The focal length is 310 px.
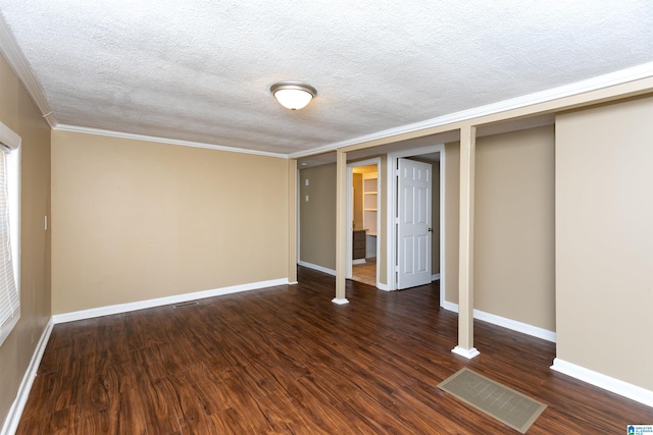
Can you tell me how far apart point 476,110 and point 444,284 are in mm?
2433

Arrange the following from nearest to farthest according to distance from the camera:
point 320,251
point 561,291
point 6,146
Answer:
point 6,146 → point 561,291 → point 320,251

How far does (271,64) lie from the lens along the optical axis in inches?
79.1

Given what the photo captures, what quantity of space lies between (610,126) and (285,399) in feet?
10.5

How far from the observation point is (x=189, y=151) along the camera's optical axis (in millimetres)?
4512

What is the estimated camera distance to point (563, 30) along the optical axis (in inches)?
63.1

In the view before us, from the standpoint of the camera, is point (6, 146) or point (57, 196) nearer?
point (6, 146)

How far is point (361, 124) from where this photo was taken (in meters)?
3.43

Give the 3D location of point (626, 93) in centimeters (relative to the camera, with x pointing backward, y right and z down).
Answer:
(-207, 201, -83)

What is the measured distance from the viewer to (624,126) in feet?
7.61

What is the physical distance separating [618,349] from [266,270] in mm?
4419

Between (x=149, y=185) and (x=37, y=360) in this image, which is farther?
(x=149, y=185)

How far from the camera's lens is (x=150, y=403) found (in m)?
2.20

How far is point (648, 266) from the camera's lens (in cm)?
223

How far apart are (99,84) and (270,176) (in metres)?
3.11

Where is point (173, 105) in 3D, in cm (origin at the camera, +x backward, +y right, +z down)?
(-284, -140, -103)

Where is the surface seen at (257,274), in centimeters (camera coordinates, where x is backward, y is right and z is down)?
(-524, -116, 96)

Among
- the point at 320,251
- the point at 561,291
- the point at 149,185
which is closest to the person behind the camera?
the point at 561,291

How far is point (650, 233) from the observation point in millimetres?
2225

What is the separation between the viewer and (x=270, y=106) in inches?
112

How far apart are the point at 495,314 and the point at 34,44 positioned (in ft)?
15.5

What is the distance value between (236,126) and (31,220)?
203cm
